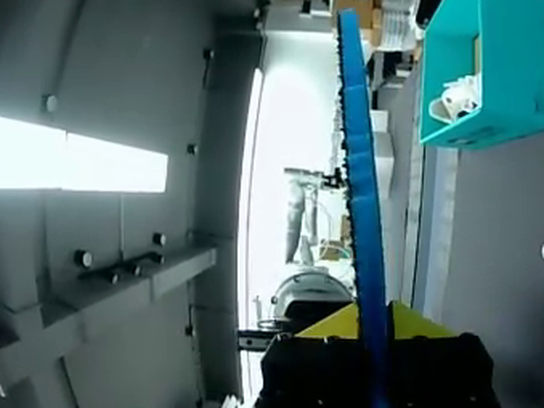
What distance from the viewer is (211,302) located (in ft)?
18.029

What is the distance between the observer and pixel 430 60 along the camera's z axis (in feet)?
2.278

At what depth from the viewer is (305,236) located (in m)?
2.603

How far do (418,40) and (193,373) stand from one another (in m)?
5.741

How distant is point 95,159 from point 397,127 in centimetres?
181.3

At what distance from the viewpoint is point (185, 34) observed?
4155mm

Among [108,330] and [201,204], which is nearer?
[108,330]

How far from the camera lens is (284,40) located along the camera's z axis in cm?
492.2

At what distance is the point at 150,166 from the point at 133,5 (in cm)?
191.0

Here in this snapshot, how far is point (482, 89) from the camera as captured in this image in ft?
1.174

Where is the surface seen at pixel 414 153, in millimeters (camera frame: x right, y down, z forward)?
(623, -223, 1375)

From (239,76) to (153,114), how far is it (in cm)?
178.6

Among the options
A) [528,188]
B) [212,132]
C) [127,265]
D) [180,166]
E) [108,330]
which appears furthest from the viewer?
[212,132]

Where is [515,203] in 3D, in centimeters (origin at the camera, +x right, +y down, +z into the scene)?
(42.1, 0.5, 47.8)

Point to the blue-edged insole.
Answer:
(360,249)

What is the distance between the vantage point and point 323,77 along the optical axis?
4.775 meters

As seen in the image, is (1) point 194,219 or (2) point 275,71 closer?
(2) point 275,71

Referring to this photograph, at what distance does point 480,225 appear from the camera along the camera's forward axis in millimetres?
634
